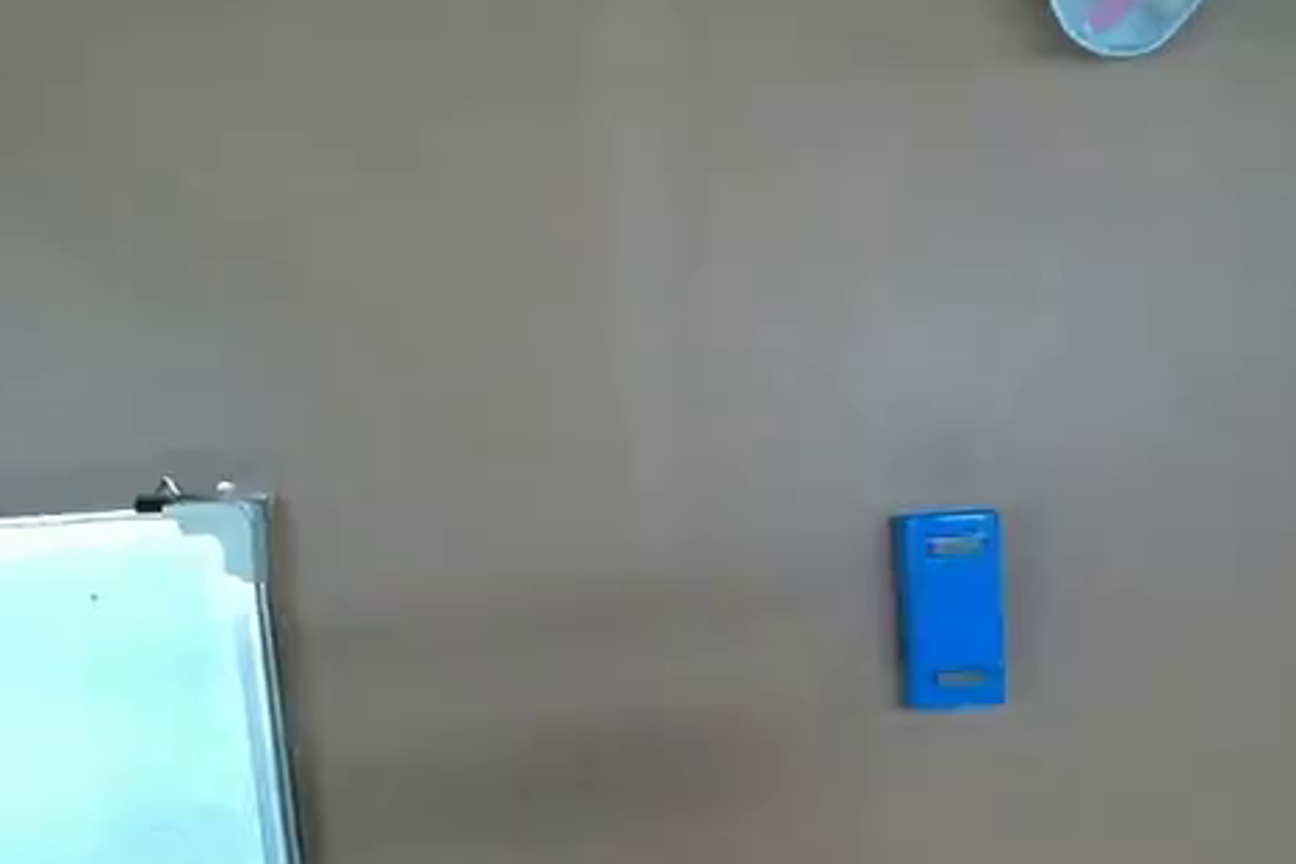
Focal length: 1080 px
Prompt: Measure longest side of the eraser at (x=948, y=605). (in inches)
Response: 4.3in.

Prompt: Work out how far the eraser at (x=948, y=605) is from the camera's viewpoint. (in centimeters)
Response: 58.0cm.

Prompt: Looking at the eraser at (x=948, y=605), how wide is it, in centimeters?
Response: 6.0cm.

